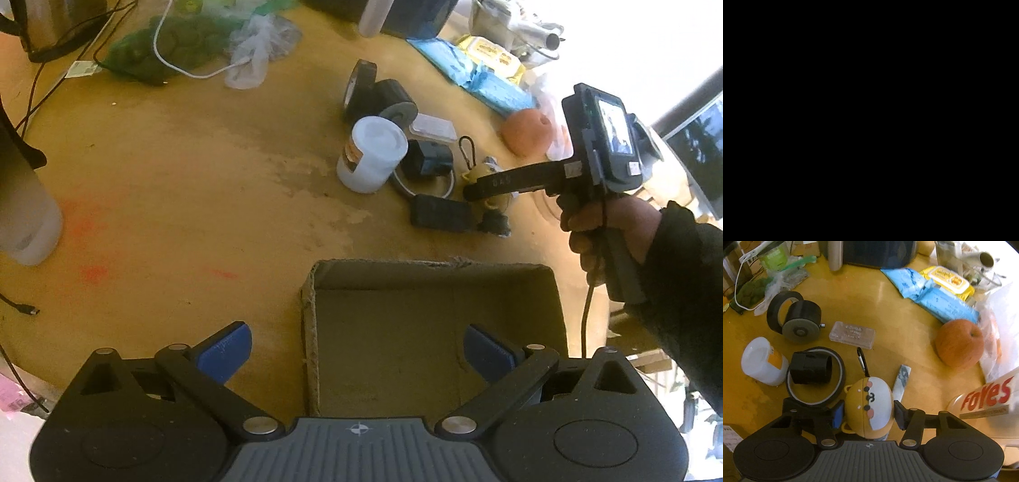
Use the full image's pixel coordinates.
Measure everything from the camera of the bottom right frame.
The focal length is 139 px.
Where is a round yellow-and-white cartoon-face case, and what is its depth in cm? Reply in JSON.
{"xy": [871, 404], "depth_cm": 11.8}
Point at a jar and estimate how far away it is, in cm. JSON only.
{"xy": [762, 361], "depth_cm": 13.0}
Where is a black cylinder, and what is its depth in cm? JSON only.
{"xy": [813, 369], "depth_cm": 15.1}
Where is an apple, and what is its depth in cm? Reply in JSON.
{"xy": [959, 342], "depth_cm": 15.3}
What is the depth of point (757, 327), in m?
0.218
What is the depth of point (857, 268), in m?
0.285
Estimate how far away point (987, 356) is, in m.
0.184
